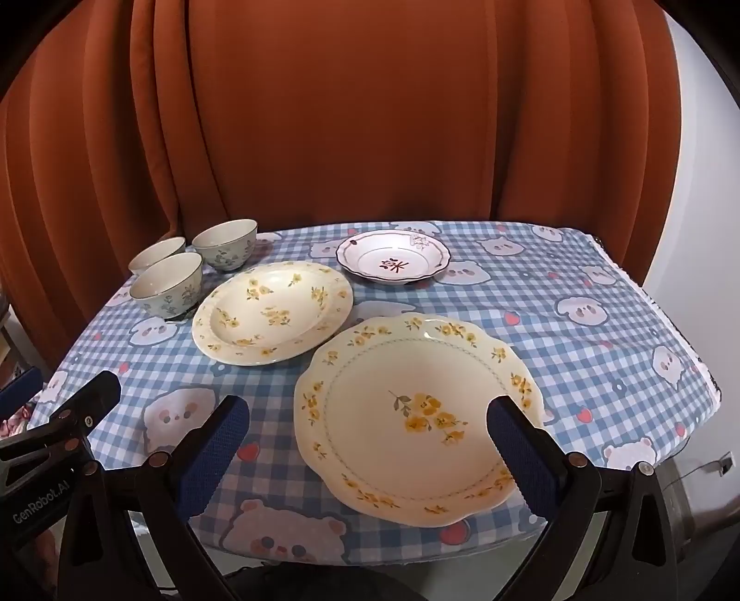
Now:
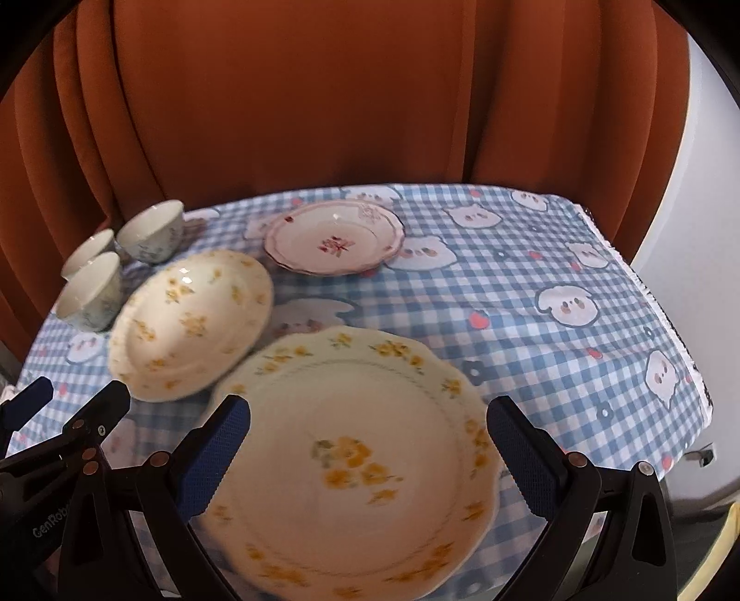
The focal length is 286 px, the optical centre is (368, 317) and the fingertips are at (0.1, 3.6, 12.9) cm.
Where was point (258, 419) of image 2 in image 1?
[348, 380]
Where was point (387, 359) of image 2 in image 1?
[448, 337]
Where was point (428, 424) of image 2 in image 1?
[482, 382]
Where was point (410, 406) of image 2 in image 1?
[468, 370]
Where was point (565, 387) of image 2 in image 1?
[584, 367]
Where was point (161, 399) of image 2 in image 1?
[257, 362]
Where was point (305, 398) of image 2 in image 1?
[386, 365]
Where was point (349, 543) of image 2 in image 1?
[429, 474]
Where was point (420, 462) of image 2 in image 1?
[479, 411]
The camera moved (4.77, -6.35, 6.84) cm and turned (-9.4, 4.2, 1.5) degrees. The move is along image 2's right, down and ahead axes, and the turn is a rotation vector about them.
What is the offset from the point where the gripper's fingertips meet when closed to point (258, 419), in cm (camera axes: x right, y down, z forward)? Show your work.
Same point in image 1: (348, 380)
Lens distortion: too large to triangulate
Depth by eye ≈ 20.1 cm
Right of the camera ≈ -8.5 cm
Down from the camera ≈ 8.0 cm
Offset = (right, down, depth) − fingertips = (-8.5, 8.0, 20.1) − (0.1, 3.6, 12.9) = (-8.6, 4.4, 7.2) cm
Is that point where the fingertips would close? no
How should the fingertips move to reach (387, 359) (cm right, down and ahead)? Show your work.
Same point in image 1: (448, 337)
Lens distortion: small
With the camera's turn undone = (448, 337) rotated by (9.4, -4.2, -1.5) degrees = (426, 288)
Disparity in y = 288 − 359 = -71 px
Pixels from centre = 288 − 317 = -29 px
Depth = (focal length × move down − pixels from centre × move ahead) ÷ disparity = (286 × (-6.35) − (-29) × 6.84) ÷ (-71) = (-1816.1 − (-198.36)) ÷ (-71) = -1617.74 ÷ (-71) = 22.8 cm
Right of the camera = (x − centre x) × depth ÷ focal length = (387 − 368) × 22.8 ÷ 286 = 1.5 cm
Down from the camera = (y − centre y) × depth ÷ focal length = (359 − 317) × 22.8 ÷ 286 = 3.3 cm
Offset = (right, down, depth) − fingertips = (1.5, 3.3, 22.8) − (0.1, 3.6, 12.9) = (1.4, -0.3, 9.9) cm
Is that point where the fingertips would close? no
